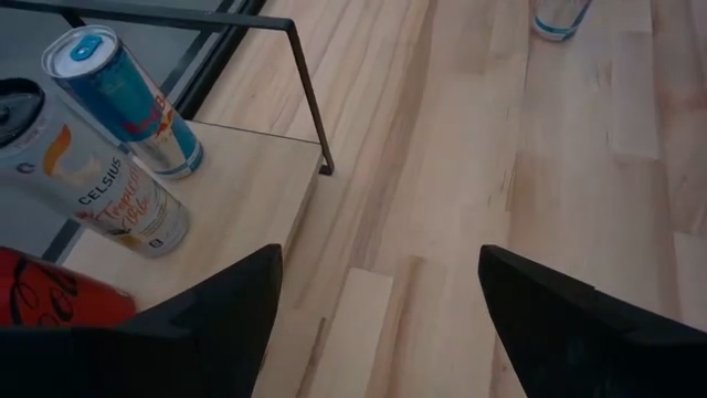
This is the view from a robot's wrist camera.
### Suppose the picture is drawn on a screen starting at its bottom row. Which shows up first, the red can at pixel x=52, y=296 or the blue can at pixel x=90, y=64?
the red can

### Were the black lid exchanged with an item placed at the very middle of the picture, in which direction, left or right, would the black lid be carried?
right

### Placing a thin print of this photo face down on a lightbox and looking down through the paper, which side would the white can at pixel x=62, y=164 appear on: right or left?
right

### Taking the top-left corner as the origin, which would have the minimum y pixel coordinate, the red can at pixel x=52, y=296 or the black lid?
the black lid

